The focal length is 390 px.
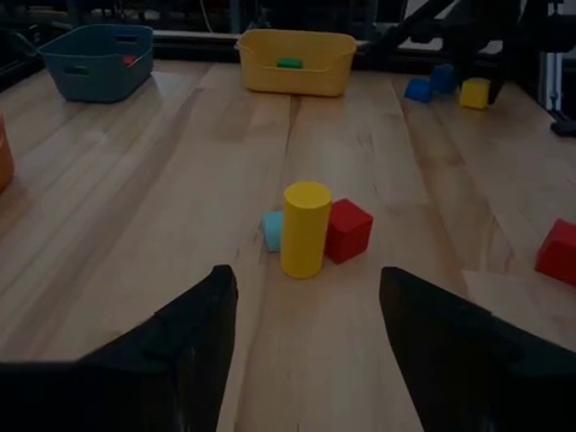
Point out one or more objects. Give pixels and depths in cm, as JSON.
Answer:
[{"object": "yellow cylinder", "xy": [305, 228], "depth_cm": 23.5}]

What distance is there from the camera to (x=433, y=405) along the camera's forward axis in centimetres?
8.0

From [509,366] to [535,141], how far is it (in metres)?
0.47

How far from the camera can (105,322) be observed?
0.743ft

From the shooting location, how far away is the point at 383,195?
1.130 ft

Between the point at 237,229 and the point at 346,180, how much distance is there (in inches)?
4.69

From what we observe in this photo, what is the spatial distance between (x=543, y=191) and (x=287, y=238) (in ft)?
0.86

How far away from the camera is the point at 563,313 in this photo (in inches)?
9.72

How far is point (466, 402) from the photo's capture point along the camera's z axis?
69mm

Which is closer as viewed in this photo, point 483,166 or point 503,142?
point 483,166

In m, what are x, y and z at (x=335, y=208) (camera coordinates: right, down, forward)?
(0.033, -0.005, 0.272)

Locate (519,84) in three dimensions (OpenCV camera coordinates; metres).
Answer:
(0.348, -0.198, 0.591)

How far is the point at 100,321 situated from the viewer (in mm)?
227

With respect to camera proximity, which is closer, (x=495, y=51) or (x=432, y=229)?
(x=432, y=229)

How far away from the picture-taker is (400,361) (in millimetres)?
95

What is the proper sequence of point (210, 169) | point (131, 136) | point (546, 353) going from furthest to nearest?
point (131, 136)
point (210, 169)
point (546, 353)

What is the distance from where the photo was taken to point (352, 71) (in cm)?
60.7

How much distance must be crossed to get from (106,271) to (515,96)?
571mm
